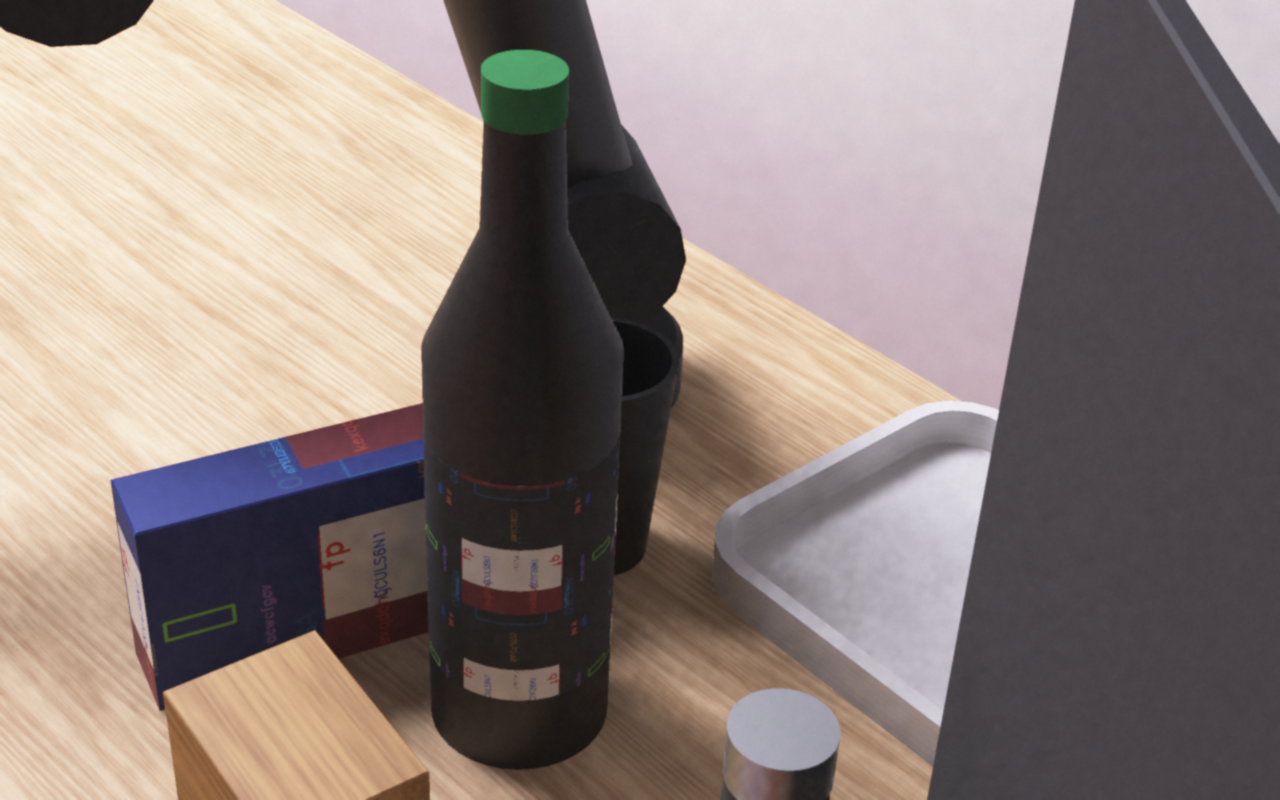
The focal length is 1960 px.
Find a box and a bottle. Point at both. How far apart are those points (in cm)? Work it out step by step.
Box: at (277, 547), depth: about 81.0 cm
Bottle: at (521, 450), depth: about 71.5 cm
Difference across the image: about 11.5 cm
Depth difference = 81.0 - 71.5 = 9.5 cm
Total distance = sqrt(difference across the image^2 + depth difference^2) = sqrt(11.5^2 + 9.5^2) = 14.9 cm
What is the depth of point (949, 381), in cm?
121.5
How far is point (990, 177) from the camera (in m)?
1.127
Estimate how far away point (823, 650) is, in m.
0.854
